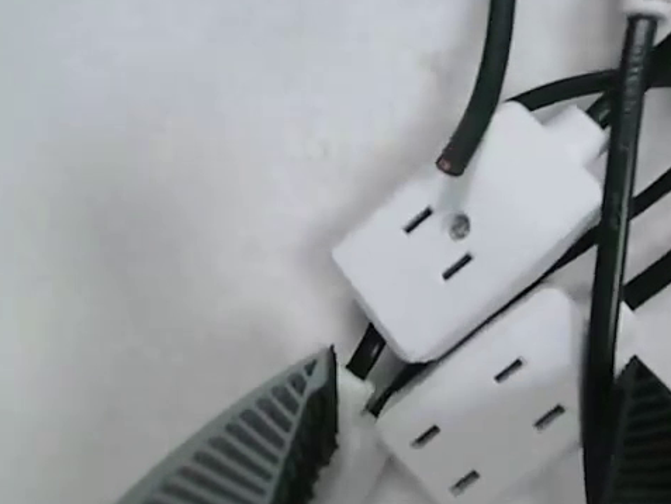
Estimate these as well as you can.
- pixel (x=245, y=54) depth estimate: 0.141 m
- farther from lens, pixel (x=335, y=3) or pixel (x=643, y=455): Pixel (x=335, y=3)
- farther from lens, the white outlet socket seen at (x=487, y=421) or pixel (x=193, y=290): Pixel (x=193, y=290)
